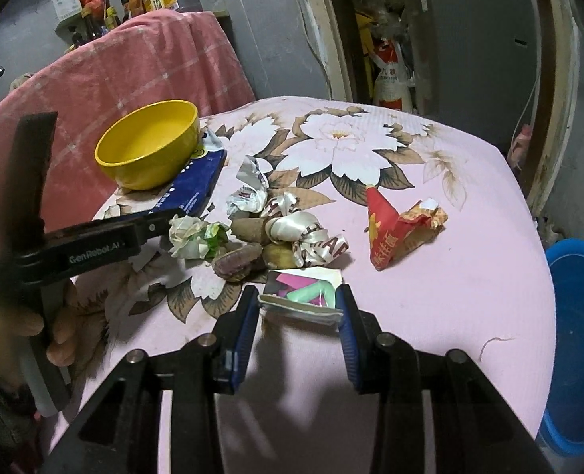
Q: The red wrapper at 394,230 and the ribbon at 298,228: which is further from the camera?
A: The ribbon is further away.
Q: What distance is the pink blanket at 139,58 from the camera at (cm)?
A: Maybe 25.9 cm.
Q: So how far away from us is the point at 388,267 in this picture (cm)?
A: About 13.8 cm from the camera.
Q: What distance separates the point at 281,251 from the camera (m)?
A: Approximately 0.158 m.
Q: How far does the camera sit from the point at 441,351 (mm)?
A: 98 mm or so.
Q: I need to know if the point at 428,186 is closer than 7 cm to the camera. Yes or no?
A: No.
